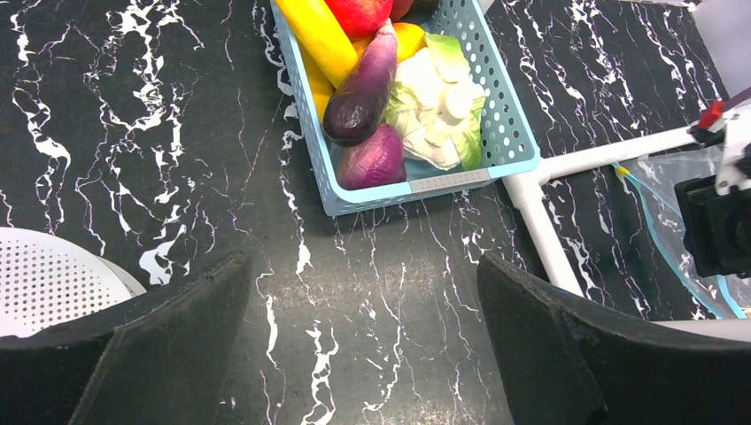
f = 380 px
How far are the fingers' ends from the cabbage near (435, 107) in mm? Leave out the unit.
249
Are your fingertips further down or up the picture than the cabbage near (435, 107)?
Down.
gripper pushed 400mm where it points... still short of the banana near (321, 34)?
No.
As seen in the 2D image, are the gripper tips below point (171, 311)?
No.
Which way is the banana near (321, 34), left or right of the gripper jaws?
left
